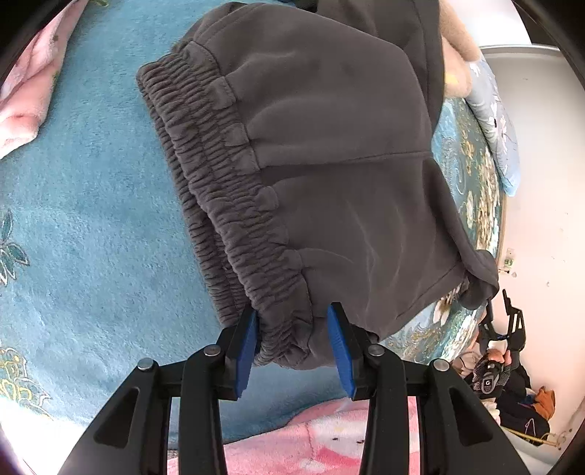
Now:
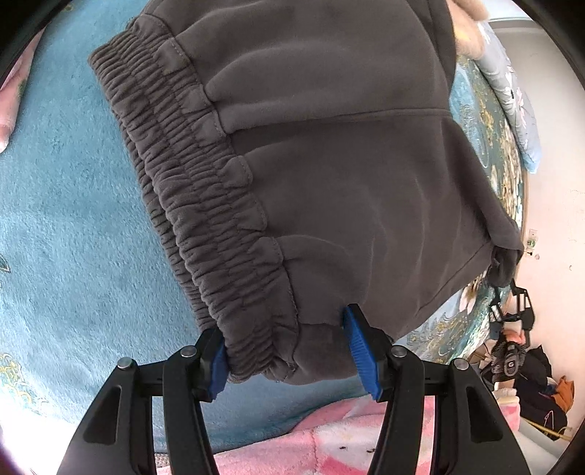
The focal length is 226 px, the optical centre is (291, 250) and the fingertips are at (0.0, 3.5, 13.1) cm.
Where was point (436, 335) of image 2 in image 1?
[412, 343]
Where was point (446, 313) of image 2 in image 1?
[420, 323]
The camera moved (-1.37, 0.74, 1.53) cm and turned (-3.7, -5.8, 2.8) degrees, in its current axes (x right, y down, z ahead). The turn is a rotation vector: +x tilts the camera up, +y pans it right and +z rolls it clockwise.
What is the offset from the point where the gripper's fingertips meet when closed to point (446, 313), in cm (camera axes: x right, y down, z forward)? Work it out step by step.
Same point in image 1: (420, 323)
Lens distortion: too large to triangulate
Estimated depth ≈ 26.1 cm
Right of the camera ≈ 22.4 cm
Down from the camera ≈ 9.0 cm
Offset = (right, down, depth) − fingertips = (22.4, 9.0, 26.1) − (0.0, 3.5, 13.1) = (22.4, 5.5, 13.0) cm
If I closed now, would that point be between the fingertips? no
